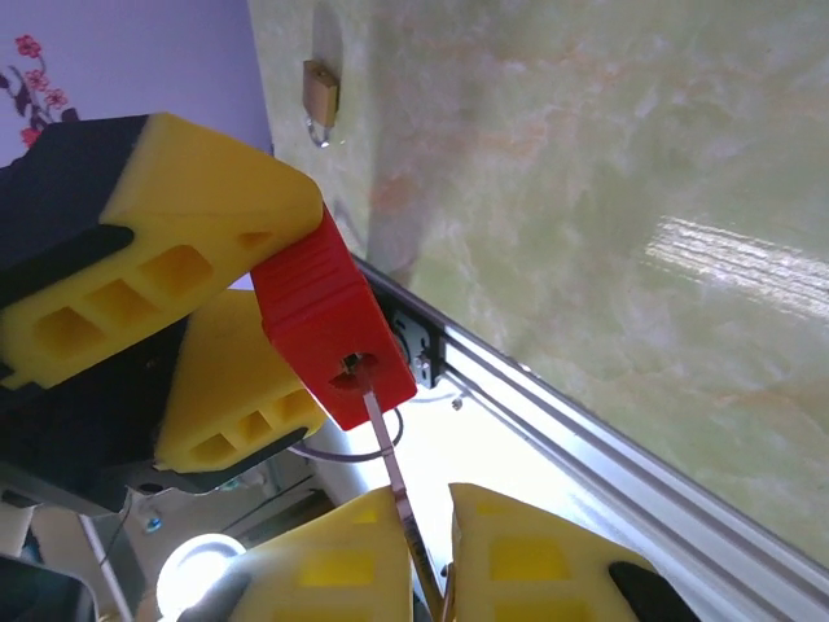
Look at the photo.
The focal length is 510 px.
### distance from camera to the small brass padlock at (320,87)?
~43.2 centimetres

